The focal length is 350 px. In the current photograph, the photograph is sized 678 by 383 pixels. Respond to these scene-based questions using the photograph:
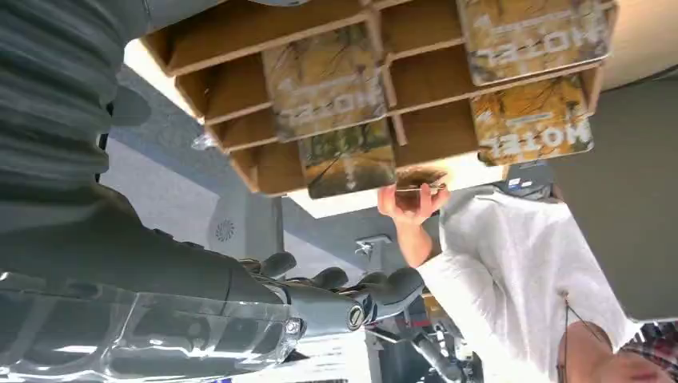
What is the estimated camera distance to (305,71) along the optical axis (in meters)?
0.18

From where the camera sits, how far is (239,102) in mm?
202

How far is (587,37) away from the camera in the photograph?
15.3 cm

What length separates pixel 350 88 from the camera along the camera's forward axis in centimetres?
17.7

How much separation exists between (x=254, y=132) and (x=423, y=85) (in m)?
0.10

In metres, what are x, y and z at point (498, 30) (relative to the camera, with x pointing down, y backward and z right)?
(-0.077, -0.161, 0.075)

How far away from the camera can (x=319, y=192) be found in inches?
8.95

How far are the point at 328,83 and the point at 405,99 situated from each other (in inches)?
1.77

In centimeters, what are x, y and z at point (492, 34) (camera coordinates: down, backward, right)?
(-7.5, -16.2, 7.2)

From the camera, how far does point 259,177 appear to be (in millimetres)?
253

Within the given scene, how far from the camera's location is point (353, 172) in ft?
0.73

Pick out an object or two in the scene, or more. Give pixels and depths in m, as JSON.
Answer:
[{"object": "cards", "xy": [324, 80], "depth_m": 0.180}, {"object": "box", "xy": [241, 41], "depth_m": 0.174}]

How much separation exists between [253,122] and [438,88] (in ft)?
0.37

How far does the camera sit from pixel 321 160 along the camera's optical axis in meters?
0.23

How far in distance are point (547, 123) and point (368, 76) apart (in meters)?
0.10
